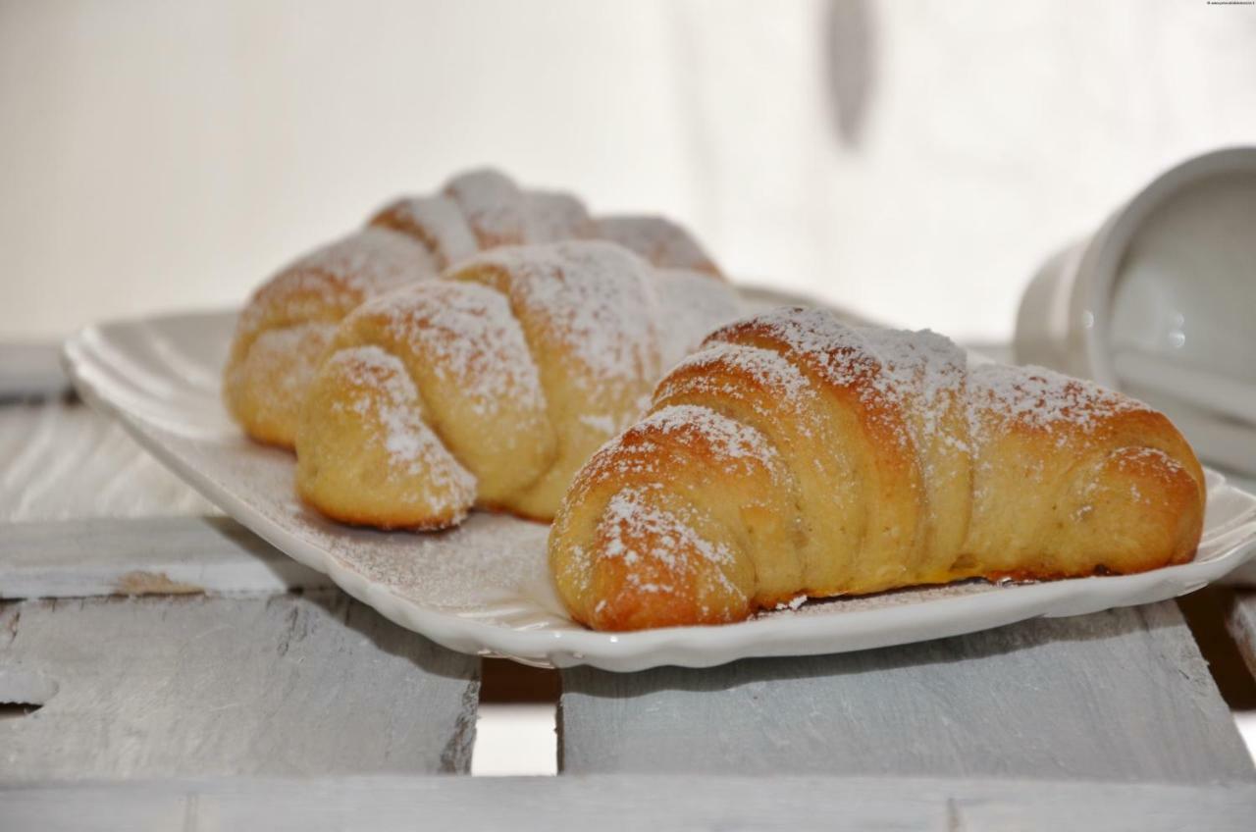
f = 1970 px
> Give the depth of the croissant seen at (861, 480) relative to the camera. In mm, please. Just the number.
383
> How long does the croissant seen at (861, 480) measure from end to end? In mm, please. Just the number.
123
